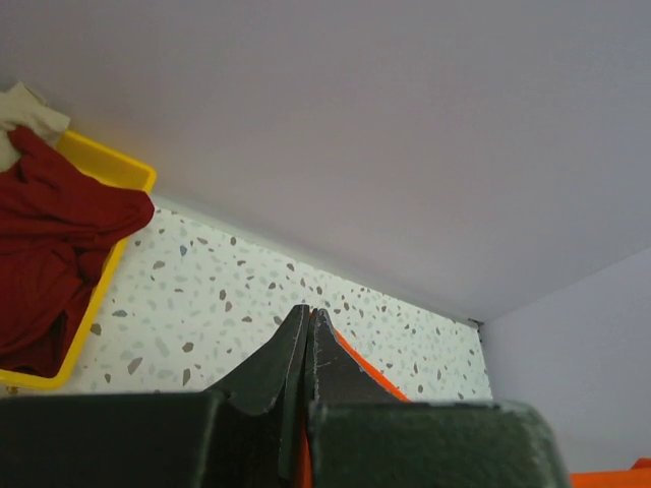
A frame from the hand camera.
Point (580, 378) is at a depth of 34.8 in.
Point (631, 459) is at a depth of 30.0 in.
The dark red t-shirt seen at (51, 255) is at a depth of 20.3 in.
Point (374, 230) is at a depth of 31.9 in.
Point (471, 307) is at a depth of 42.0 in.
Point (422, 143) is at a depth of 25.2 in.
